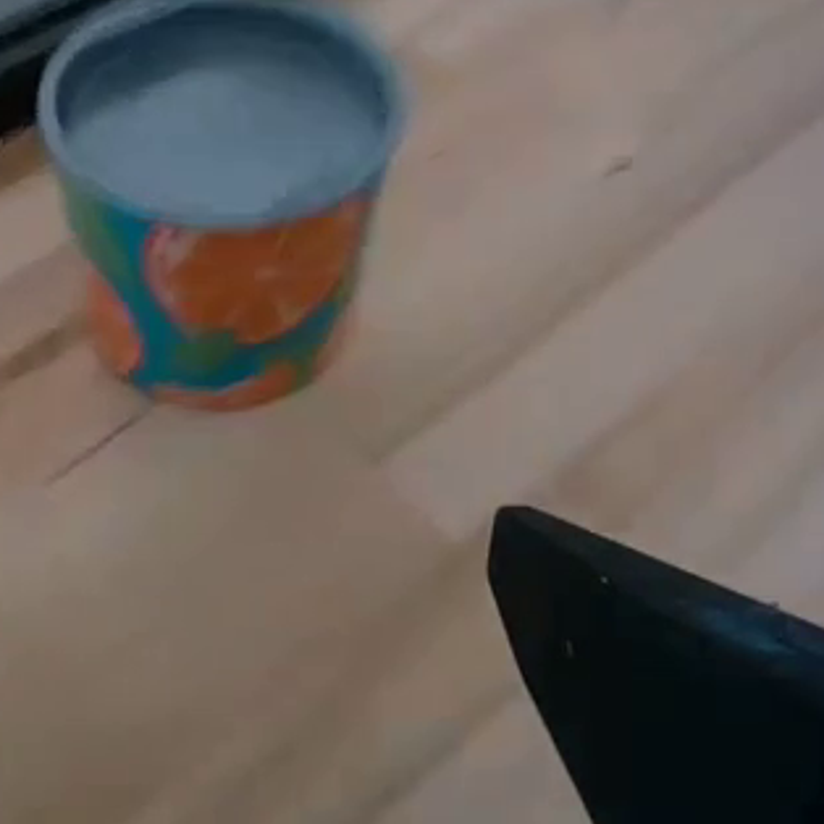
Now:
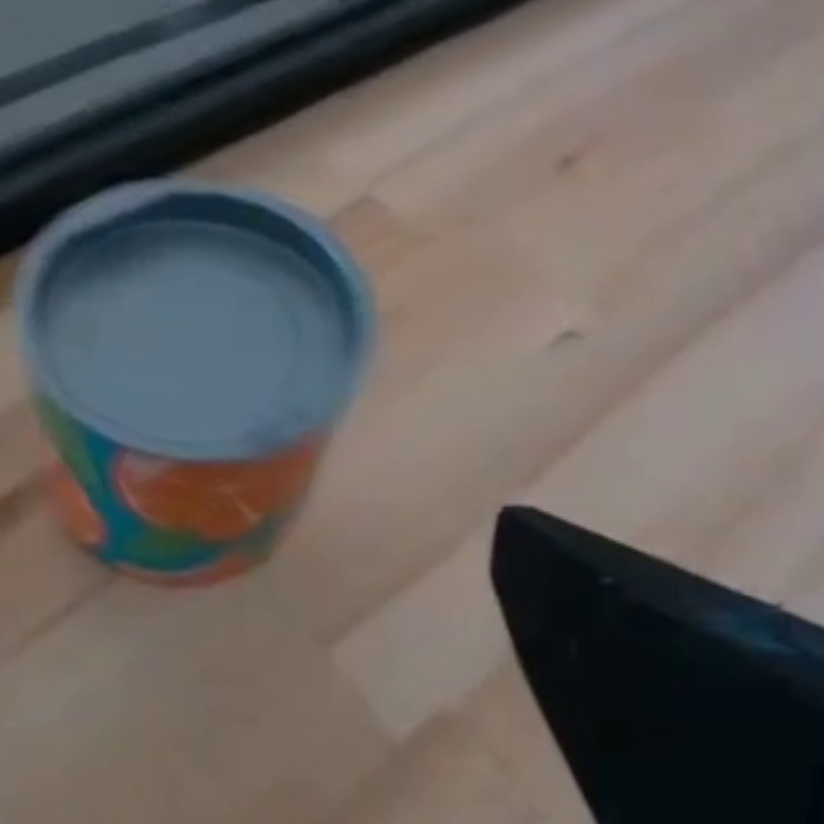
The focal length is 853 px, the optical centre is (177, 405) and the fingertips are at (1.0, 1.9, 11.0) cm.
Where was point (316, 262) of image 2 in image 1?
[340, 53]
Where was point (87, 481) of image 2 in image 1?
[123, 286]
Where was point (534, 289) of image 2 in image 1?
[582, 122]
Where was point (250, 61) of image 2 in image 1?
out of view
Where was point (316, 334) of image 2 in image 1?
[345, 115]
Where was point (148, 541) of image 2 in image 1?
[185, 351]
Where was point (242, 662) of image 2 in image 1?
[290, 478]
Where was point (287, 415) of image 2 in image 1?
[320, 182]
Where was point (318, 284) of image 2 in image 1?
[346, 73]
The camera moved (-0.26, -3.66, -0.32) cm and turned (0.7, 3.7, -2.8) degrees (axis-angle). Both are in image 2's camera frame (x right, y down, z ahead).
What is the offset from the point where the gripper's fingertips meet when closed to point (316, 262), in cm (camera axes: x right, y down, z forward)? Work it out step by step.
Match in image 1: (340, 53)
Lens distortion: small
With the camera's turn undone = (340, 53) rotated by (-0.7, -3.7, 2.8) degrees = (299, 76)
Shift in y = 76 − 262 = -186 px
Pixels from centre = 76 − 405 = -329 px
Depth = (focal length × move down − pixels from centre × move ahead) / shift = (853 × (-3.66) − (-329) × (-0.32)) / (-186) = (-3121.98 − 105.28) / (-186) = -3227.26 / (-186) = 17.4 cm
Right of the camera = (x − centre x) × depth / focal length = (316 − 177) × 17.4 / 853 = 2.8 cm
Down from the camera = (y − centre y) × depth / focal length = (262 − 405) × 17.4 / 853 = -2.9 cm
From the fingertips = (right, down, depth) − fingertips = (2.8, -2.9, 17.4) − (1.0, 1.9, 11.0) = (1.8, -4.8, 6.4) cm
If I closed now, would that point be between the fingertips? no
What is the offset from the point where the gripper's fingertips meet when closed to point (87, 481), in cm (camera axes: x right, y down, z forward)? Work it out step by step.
Match in image 1: (123, 286)
Lens distortion: small
With the camera's turn undone = (123, 286) rotated by (-0.7, -3.7, 2.8) degrees = (73, 292)
Shift in y = 292 − 481 = -189 px
Pixels from centre = 292 − 405 = -113 px
Depth = (focal length × move down − pixels from centre × move ahead) / shift = (853 × (-3.66) − (-113) × (-0.32)) / (-189) = (-3121.98 − 36.16) / (-189) = -3158.14 / (-189) = 16.7 cm
Right of the camera = (x − centre x) × depth / focal length = (87 − 177) × 16.7 / 853 = -1.8 cm
Down from the camera = (y − centre y) × depth / focal length = (481 − 405) × 16.7 / 853 = 1.5 cm
From the fingertips = (right, down, depth) − fingertips = (-1.8, 1.5, 16.7) − (1.0, 1.9, 11.0) = (-2.8, -0.4, 5.7) cm
If I closed now, would that point be between the fingertips? no
